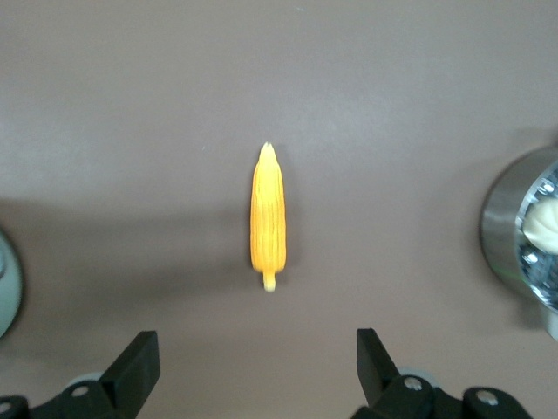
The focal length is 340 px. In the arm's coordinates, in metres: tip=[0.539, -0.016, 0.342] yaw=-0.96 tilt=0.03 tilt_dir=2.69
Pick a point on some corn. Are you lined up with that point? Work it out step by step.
Corn: pixel (268, 219)
Spot straight below the gripper: (276, 225)
Error right in the image: about -0.011 m
Error up in the image: about 0.009 m
Image right, in the arm's axes = (cos(yaw), sin(yaw)) = (cos(-0.96), sin(-0.96)) = (0.574, -0.819)
Image up, in the arm's axes = (-sin(yaw), cos(yaw)) = (0.819, 0.574)
Move = error right * image right + error up * image up = -0.011 * (0.574, -0.819) + 0.009 * (0.819, 0.574) = (0.001, 0.014) m
Target = tip + move = (0.539, -0.016) + (0.001, 0.014) = (0.540, -0.002) m
Length of the move = sqrt(0.001^2 + 0.014^2) = 0.014 m
Lined up (within 0.02 m)? 0.014 < 0.02, so yes
